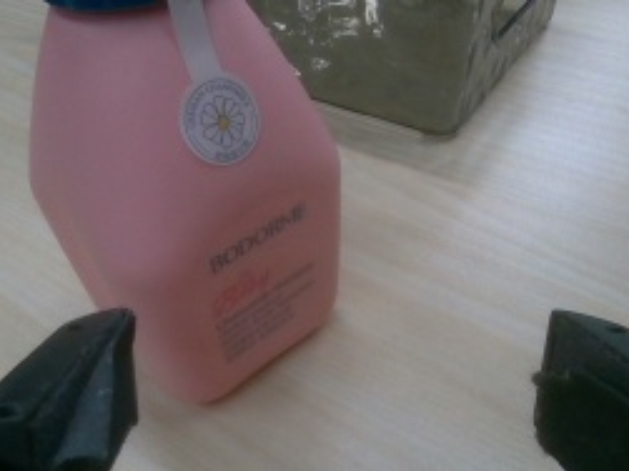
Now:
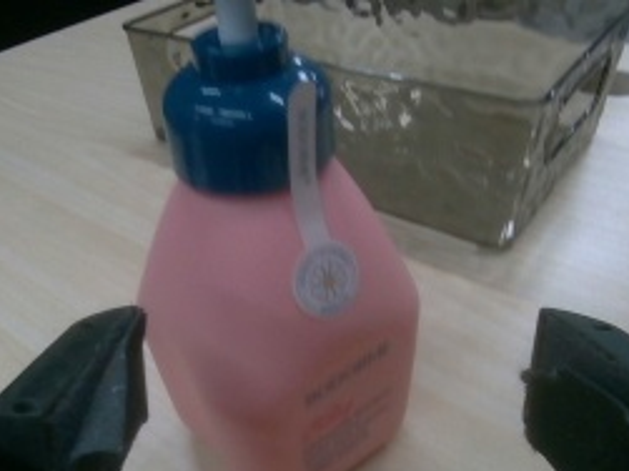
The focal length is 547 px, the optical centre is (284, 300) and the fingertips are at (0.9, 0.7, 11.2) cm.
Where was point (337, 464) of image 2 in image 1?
[260, 347]
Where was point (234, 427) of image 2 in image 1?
[134, 296]
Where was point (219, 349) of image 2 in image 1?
[106, 201]
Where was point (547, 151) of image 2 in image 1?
[493, 27]
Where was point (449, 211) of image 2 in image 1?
[389, 98]
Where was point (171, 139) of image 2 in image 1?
out of view
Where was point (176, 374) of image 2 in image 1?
[75, 246]
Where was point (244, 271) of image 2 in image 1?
[124, 108]
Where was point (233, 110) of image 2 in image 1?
out of view
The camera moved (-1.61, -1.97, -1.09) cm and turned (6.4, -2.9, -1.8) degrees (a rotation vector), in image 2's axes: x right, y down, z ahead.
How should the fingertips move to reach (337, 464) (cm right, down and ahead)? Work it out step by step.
Same point in image 1: (260, 347)
Lens distortion: small
With the camera's turn undone = (260, 347) rotated by (-6.4, 2.9, 1.8) degrees = (285, 409)
Shift in y = 409 - 464 = -55 px
Pixels from centre = 409 - 300 = 109 px
Depth = (focal length · move down - pixels from centre · move ahead) / shift = (547 · (-1.97) - 109 · (-1.09)) / (-55) = (-1077.59 - (-118.81)) / (-55) = -958.78 / (-55) = 17.4 cm
Right of the camera = (x - centre x) · depth / focal length = (337 - 284) · 17.4 / 547 = 1.7 cm
Down from the camera = (y - centre y) · depth / focal length = (464 - 300) · 17.4 / 547 = 5.2 cm
Offset = (right, down, depth) - fingertips = (1.7, 5.2, 17.4) - (0.9, 0.7, 11.2) = (0.8, 4.5, 6.2) cm
Between the fingers? no
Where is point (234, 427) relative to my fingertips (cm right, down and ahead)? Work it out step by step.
Same point in image 1: (134, 296)
Lens distortion: small
With the camera's turn undone = (134, 296) rotated by (-6.4, 2.9, 1.8) degrees = (162, 353)
Shift in y = 353 - 427 = -74 px
Pixels from centre = 353 - 300 = 53 px
Depth = (focal length · move down - pixels from centre · move ahead) / shift = (547 · (-1.97) - 53 · (-1.09)) / (-74) = (-1077.59 - (-57.77)) / (-74) = -1019.82 / (-74) = 13.8 cm
Right of the camera = (x - centre x) · depth / focal length = (234 - 284) · 13.8 / 547 = -1.3 cm
Down from the camera = (y - centre y) · depth / focal length = (427 - 300) · 13.8 / 547 = 3.2 cm
Offset = (right, down, depth) - fingertips = (-1.3, 3.2, 13.8) - (0.9, 0.7, 11.2) = (-2.2, 2.5, 2.6) cm
Between the fingers? no
